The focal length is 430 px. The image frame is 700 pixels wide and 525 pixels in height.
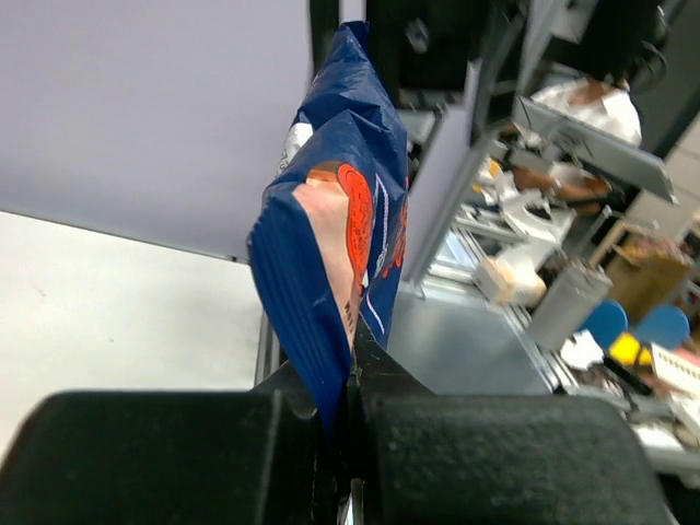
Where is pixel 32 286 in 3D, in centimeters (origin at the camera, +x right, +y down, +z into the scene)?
(-43.2, 2.6, 57.0)

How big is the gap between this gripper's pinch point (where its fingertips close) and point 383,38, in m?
0.214

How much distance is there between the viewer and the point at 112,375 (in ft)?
1.634

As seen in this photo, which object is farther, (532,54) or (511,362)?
(511,362)

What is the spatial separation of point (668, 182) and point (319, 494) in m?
0.937

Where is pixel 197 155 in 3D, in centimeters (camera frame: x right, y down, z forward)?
(-26.8, -19.3, 73.9)

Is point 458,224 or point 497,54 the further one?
point 458,224

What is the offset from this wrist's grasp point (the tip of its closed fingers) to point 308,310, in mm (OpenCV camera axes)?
(-6, -11, -70)

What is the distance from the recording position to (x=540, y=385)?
775 mm

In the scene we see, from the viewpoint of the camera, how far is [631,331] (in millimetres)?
2333

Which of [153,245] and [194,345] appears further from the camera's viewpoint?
[153,245]

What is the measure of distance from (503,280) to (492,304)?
61 millimetres

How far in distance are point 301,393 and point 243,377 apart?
517 mm

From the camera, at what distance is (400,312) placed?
824mm

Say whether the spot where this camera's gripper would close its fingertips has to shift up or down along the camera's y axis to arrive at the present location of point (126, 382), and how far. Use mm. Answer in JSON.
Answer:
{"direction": "down", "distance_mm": 116}

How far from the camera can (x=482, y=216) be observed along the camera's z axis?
1.457 m

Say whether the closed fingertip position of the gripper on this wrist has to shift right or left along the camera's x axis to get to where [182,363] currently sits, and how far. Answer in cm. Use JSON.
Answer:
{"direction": "left", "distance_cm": 21.7}

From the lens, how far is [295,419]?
0.133ft

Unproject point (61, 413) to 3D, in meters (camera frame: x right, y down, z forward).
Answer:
(-0.022, 0.011, 0.032)

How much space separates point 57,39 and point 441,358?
2.560 ft

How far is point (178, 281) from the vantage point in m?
0.679

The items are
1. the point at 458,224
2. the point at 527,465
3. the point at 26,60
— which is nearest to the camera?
the point at 527,465

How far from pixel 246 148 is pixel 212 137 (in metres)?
0.058

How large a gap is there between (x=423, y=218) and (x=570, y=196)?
3.007 feet

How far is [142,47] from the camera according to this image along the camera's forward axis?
64.0 cm

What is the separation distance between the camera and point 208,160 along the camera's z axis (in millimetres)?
745

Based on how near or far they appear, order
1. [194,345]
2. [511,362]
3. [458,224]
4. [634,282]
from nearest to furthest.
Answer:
[194,345]
[511,362]
[458,224]
[634,282]
